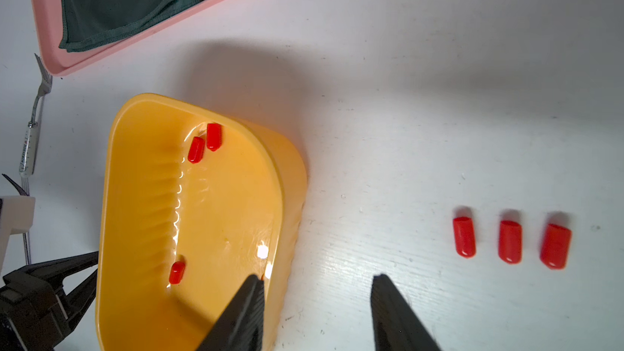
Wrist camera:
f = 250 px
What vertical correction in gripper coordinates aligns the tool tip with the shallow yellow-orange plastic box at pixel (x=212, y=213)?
down: 8.1cm
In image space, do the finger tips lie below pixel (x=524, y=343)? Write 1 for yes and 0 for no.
0
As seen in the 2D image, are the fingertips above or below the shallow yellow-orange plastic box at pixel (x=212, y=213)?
below
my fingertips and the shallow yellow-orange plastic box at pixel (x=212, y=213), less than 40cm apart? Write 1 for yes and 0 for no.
1
